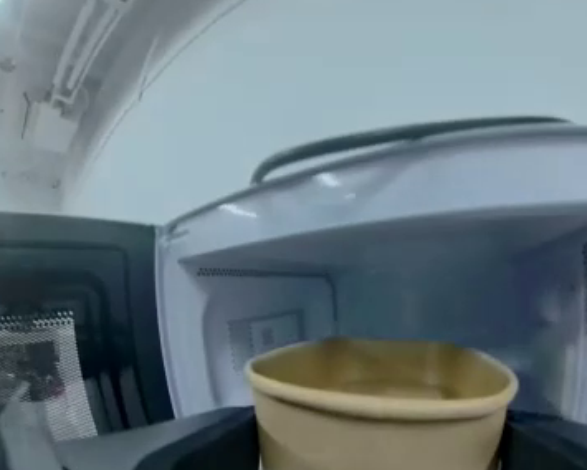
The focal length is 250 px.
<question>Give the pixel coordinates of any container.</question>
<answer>x=384, y=424</answer>
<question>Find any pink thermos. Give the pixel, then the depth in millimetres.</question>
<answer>not in frame</answer>
